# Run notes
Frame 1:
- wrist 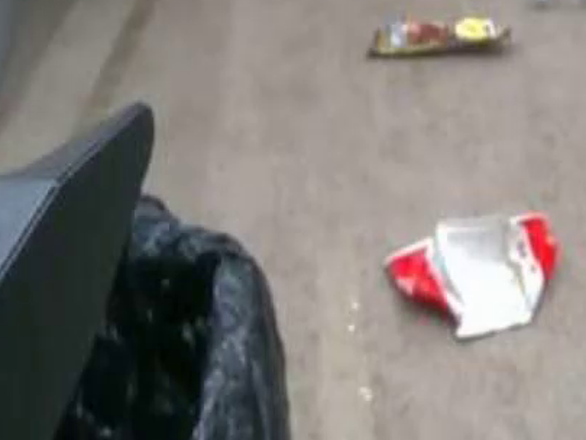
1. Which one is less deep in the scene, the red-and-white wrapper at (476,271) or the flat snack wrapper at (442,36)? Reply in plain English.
The red-and-white wrapper is closer.
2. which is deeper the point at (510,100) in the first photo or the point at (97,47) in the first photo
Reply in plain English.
The point at (97,47) in the first photo, by depth.
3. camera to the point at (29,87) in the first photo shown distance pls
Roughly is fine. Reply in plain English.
Its depth is about 44 inches.
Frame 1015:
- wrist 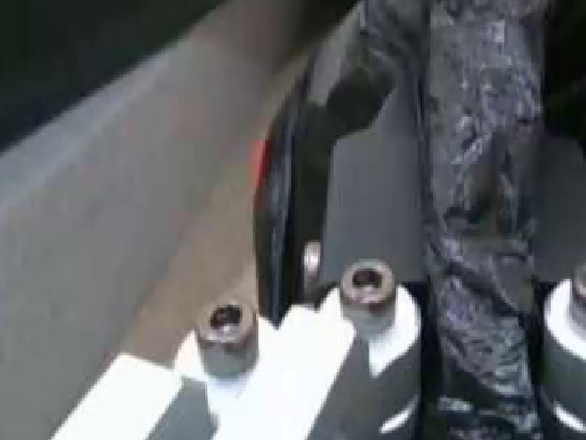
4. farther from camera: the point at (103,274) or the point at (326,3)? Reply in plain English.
The farther one is the point at (326,3).
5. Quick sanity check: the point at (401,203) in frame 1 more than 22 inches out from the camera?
yep
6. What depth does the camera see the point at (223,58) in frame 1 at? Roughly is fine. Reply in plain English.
Maybe 43 inches.
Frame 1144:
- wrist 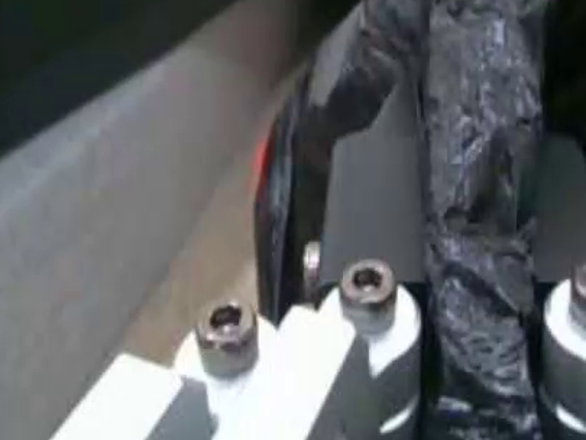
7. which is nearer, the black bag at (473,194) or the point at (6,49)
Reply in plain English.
The black bag at (473,194) is nearer.
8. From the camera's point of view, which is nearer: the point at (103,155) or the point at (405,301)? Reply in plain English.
The point at (405,301) is closer.
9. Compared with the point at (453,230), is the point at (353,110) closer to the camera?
nope
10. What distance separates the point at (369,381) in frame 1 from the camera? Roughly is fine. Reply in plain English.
About 24 inches.
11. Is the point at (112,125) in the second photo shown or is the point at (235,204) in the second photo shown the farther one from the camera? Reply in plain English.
The point at (235,204) in the second photo shown sits farther back.
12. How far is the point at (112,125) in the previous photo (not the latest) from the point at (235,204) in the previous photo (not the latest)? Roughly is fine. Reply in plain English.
About 9 inches, straight-line.
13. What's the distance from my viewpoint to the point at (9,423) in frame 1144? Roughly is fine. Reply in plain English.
Looks like 21 inches.
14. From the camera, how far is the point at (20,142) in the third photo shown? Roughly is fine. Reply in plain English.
20 inches or so.
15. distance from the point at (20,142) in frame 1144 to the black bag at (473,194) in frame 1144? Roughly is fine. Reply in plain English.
approx 19 inches
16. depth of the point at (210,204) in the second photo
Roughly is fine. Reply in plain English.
Roughly 31 inches.
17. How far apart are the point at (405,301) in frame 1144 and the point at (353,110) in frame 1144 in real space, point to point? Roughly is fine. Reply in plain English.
I get 2 inches.
